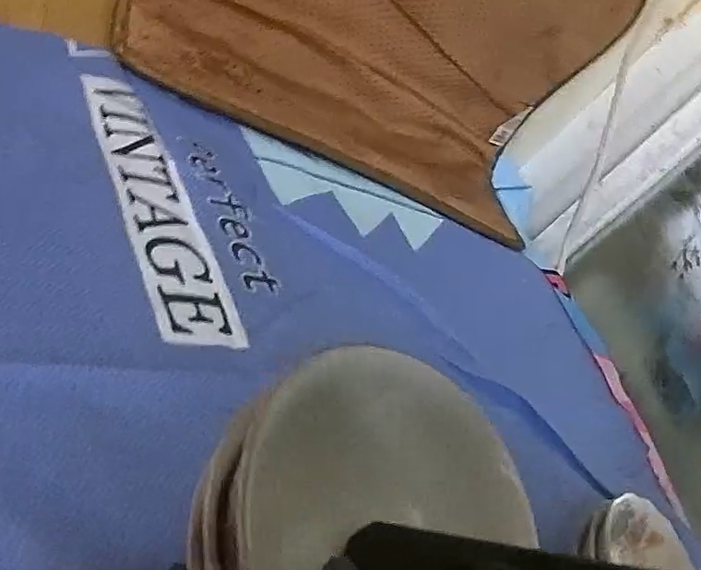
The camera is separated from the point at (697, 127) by 0.626 meters.
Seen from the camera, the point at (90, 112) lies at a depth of 0.286 meters.
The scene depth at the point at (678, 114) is 0.637 meters.
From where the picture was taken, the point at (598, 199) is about 0.691 meters away.
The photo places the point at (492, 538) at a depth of 0.167 meters.
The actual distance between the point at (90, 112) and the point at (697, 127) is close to 0.583 meters.
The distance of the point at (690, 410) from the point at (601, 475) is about 0.295 meters.
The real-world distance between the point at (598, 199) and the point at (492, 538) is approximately 0.591 meters.
